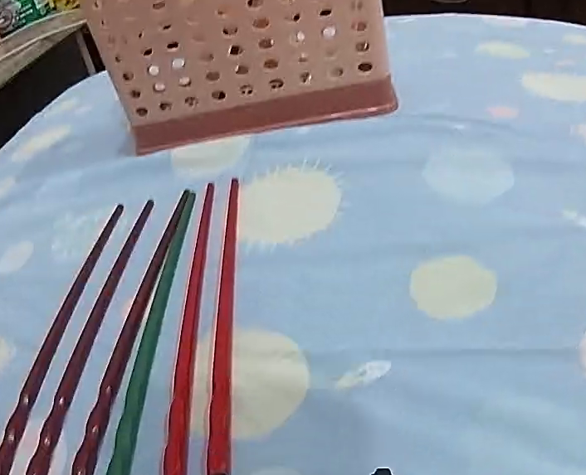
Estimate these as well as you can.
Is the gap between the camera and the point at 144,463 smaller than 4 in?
No.

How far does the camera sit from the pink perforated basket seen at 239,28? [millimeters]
Roughly 298 mm.

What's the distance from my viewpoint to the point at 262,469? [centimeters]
Roughly 15.4 cm.

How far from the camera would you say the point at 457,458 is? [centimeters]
Roughly 14.3 cm.

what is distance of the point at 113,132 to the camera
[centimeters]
Roughly 41.8 cm.

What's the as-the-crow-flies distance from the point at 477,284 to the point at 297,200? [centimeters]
Roughly 10.6 cm.

